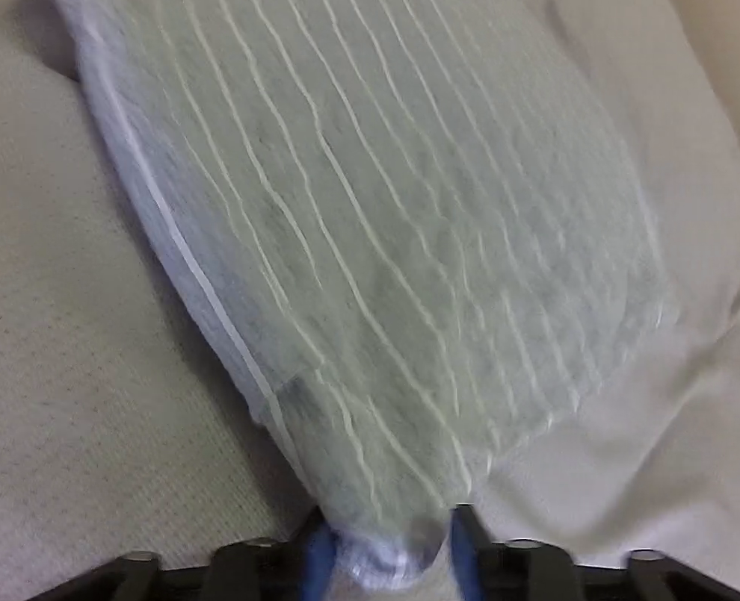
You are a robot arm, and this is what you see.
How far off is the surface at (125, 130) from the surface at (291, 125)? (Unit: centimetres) approximately 5.9cm
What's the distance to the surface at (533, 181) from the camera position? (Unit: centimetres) approximately 26.2cm
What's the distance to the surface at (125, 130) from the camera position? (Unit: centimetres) approximately 13.8cm
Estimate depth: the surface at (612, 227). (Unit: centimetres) approximately 30.0cm
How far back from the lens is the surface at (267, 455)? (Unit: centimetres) approximately 13.3cm
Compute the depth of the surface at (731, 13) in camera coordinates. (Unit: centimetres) approximately 131.7cm
